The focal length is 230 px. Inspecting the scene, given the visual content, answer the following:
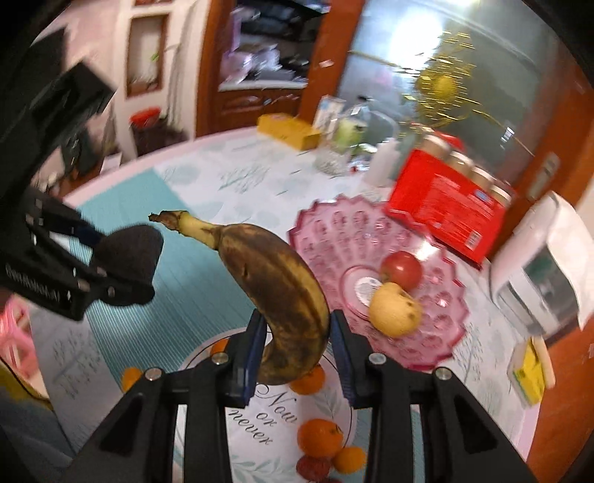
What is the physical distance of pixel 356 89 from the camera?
1.790ft

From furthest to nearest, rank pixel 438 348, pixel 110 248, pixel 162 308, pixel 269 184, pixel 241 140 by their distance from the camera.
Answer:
pixel 241 140 → pixel 269 184 → pixel 162 308 → pixel 438 348 → pixel 110 248

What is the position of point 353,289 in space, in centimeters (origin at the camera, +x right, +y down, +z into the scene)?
(8.0, 4.9, 31.8)

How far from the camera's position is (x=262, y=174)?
459 millimetres

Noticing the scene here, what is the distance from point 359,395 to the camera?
0.212ft

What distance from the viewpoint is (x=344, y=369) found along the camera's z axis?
0.08m

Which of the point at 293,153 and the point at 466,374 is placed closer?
the point at 466,374

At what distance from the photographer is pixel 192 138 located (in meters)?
1.21

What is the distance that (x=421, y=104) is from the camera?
1.484 ft

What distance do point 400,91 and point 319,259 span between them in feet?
1.86

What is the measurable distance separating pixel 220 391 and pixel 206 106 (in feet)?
4.57

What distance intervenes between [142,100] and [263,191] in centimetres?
142.8

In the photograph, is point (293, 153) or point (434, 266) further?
point (293, 153)

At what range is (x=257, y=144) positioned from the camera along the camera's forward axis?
1.811 feet

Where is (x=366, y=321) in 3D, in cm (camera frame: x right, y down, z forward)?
(9.2, 8.9, 28.7)

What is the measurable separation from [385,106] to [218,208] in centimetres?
56.2

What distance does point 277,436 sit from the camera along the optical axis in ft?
0.59
